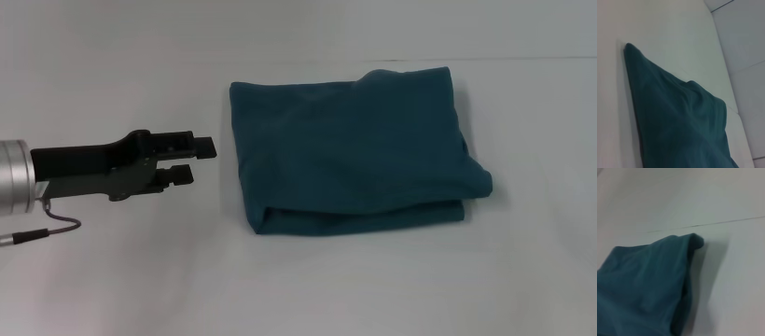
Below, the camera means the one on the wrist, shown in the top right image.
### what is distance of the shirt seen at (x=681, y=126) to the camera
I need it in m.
0.294 meters

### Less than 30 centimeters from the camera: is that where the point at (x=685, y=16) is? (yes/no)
no

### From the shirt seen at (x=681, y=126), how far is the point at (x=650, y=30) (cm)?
22.9 centimeters

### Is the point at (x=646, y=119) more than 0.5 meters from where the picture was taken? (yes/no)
no

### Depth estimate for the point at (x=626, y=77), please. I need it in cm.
31.4 centimeters

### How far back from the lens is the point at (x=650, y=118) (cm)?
29.2 centimeters

